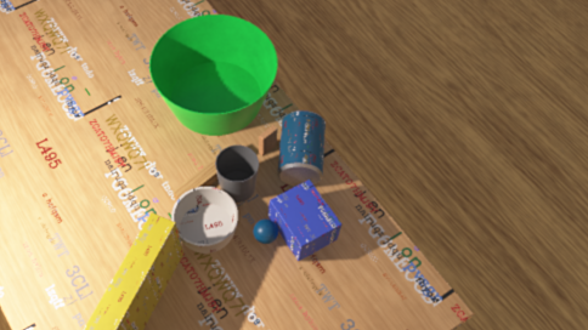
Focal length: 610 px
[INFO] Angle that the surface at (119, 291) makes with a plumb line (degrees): 90
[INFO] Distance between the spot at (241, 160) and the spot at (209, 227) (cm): 12.3
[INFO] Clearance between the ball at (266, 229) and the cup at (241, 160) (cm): 5.1
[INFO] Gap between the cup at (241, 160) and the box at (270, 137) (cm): 4.1
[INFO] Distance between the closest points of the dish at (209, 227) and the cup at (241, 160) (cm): 0.7
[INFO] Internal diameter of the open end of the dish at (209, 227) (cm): 9.7
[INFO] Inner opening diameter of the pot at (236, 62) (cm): 21.2
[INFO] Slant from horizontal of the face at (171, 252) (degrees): 90
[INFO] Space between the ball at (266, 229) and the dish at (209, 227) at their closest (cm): 2.7
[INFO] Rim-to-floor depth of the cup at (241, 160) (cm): 7.3
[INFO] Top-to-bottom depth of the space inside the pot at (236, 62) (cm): 9.6
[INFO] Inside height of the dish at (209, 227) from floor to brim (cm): 4.2
